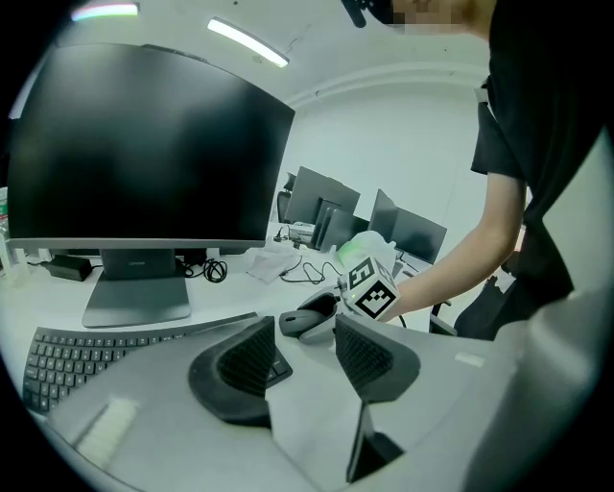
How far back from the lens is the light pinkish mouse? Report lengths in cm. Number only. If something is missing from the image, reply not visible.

not visible

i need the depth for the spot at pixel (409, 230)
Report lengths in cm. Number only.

114.4

